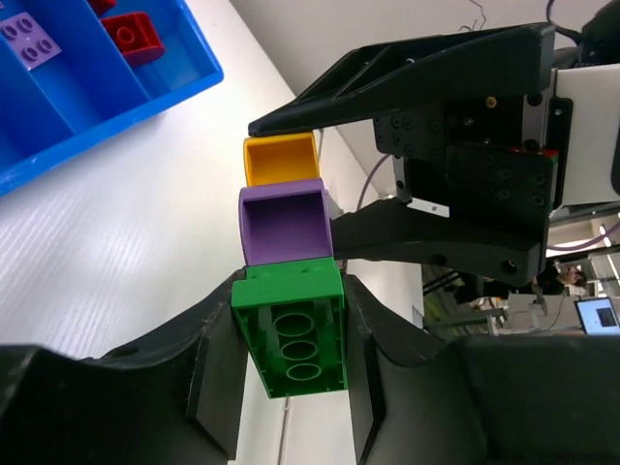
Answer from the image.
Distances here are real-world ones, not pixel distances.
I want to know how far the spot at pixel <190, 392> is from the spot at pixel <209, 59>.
A string stretched from the spot at pixel <190, 392> to the spot at pixel <209, 59> would measure 0.364 metres.
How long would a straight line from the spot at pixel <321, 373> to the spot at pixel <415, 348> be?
The estimated distance from the spot at pixel <415, 348> to the spot at pixel <321, 373> is 0.079 metres.
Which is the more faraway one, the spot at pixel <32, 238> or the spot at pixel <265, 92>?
Of the spot at pixel <32, 238> and the spot at pixel <265, 92>, the more distant from the viewpoint is the spot at pixel <265, 92>.
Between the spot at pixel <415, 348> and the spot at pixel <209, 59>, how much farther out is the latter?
Seen from the camera, the spot at pixel <209, 59> lies further off than the spot at pixel <415, 348> by about 0.292 metres.
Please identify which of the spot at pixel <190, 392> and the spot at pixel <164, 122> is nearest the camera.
Comparing the spot at pixel <190, 392> and the spot at pixel <164, 122>, the smaller distance from the camera belongs to the spot at pixel <190, 392>.
